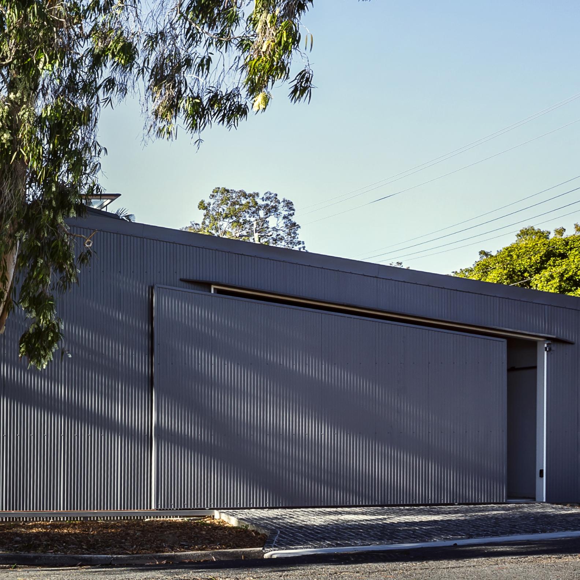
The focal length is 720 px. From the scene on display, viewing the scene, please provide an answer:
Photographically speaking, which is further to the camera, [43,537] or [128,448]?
[128,448]

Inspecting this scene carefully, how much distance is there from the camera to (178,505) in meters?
10.8

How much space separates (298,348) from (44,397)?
423 centimetres

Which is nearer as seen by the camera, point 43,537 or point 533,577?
point 533,577

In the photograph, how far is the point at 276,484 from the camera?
11750 millimetres

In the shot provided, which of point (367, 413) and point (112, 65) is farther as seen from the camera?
point (367, 413)

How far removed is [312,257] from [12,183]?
20.2 ft

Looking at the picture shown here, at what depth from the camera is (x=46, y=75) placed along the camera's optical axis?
7.82m

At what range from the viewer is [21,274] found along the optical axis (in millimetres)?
10016

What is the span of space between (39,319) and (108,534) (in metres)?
2.90

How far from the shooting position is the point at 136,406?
10758mm

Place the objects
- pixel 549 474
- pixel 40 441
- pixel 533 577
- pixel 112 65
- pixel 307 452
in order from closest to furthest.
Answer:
pixel 533 577 < pixel 112 65 < pixel 40 441 < pixel 307 452 < pixel 549 474

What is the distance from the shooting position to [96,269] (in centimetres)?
1069

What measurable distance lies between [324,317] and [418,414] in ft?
8.78

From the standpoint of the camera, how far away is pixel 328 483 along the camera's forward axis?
484 inches

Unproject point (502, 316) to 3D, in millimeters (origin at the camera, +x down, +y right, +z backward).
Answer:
(550, 4339, -14812)

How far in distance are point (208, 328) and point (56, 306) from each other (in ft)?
7.78

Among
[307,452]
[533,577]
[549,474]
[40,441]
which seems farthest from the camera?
[549,474]

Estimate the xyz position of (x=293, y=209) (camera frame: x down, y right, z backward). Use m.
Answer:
(-5.37, 0.21, -48.59)

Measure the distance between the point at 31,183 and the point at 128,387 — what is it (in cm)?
386

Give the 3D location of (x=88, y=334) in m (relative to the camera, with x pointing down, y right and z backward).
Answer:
(0.65, -2.94, -10.53)

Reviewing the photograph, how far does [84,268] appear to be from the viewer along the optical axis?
10.6 m

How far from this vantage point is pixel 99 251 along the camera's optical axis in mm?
10695
